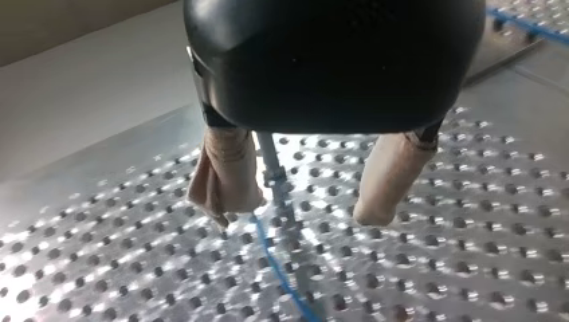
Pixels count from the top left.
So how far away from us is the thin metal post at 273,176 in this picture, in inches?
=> 10.4 in
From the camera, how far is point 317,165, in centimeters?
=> 26.6 cm
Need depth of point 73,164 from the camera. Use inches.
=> 11.9 in
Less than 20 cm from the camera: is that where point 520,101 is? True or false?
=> false
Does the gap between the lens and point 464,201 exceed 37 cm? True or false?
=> false
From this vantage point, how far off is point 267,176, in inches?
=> 10.4 in
